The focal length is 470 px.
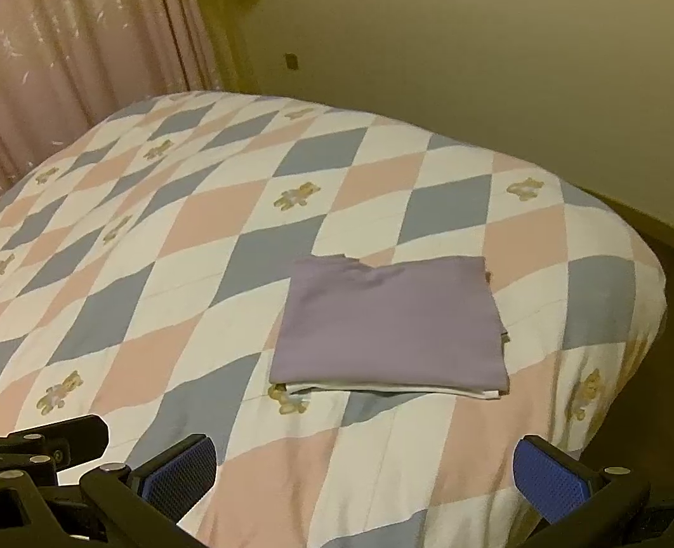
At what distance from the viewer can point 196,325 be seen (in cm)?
63.3

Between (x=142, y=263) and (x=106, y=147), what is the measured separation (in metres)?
0.705

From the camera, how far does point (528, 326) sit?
532mm

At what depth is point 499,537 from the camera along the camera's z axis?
0.397m

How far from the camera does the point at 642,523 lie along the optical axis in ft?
0.217

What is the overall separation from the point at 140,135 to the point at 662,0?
5.188 ft

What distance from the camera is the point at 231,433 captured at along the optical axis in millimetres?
491

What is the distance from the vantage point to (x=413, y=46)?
175.0 cm

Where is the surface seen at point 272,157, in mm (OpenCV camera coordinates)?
(-124, -224, 878)

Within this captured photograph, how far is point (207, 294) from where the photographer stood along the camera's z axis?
2.208ft

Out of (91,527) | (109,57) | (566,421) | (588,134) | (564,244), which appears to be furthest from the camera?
(109,57)

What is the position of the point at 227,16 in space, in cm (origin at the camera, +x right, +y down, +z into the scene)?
(-56.4, -131.8, 209.4)

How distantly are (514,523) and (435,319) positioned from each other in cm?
25.2

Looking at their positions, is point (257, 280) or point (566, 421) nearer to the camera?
point (566, 421)

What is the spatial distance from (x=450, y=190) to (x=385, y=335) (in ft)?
1.086

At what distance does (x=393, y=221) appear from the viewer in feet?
2.354

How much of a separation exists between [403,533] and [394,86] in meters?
1.914

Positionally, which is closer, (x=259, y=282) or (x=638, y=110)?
(x=259, y=282)

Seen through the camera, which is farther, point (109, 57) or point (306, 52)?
point (306, 52)

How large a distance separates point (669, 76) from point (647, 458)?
1.141 meters

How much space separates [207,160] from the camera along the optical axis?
36.79 inches

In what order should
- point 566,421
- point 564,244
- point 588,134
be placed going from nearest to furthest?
point 566,421 → point 564,244 → point 588,134

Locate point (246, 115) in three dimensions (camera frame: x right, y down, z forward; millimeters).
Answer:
(-231, -405, 1138)
